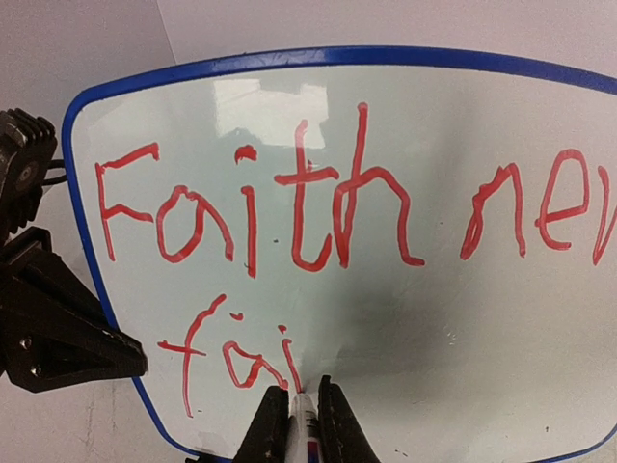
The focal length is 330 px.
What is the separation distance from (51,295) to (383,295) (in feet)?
0.53

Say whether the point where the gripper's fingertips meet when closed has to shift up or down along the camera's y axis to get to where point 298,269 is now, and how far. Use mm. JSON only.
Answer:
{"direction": "up", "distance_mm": 39}

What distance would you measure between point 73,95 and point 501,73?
60.1 centimetres

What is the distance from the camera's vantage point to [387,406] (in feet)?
0.42

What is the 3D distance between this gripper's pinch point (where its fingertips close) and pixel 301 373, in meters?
0.04

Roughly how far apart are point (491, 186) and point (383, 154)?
0.04 m

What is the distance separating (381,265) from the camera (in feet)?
0.35

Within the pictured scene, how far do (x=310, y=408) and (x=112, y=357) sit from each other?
10.8 cm

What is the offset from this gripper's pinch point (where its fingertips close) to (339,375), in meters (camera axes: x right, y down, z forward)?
(0.013, 0.006, 0.031)

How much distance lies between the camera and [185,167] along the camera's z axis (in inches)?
4.13

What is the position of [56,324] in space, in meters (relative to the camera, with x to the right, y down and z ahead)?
(-0.117, 0.044, 0.125)

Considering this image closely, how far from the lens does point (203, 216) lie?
0.362 feet

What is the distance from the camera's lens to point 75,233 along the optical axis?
35.7 cm

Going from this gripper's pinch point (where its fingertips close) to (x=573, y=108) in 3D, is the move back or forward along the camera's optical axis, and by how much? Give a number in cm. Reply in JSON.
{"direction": "back", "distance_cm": 1.7}

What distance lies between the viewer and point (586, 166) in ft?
0.27

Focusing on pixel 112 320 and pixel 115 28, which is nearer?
pixel 112 320

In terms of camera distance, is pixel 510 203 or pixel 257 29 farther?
pixel 257 29

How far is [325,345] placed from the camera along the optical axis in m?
0.12

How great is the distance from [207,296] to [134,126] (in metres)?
0.07

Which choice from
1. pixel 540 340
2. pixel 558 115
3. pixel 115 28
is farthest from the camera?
pixel 115 28

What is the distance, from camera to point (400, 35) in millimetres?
381

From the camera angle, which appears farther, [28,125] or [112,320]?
[112,320]

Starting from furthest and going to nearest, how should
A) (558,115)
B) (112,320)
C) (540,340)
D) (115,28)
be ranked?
(115,28) → (112,320) → (540,340) → (558,115)

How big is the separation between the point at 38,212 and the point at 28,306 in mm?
401

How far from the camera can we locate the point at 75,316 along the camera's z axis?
0.435ft

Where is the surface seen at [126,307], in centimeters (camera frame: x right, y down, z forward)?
(-7.8, 3.3, 13.3)

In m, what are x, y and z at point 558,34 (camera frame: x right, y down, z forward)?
(0.308, -0.238, 0.264)
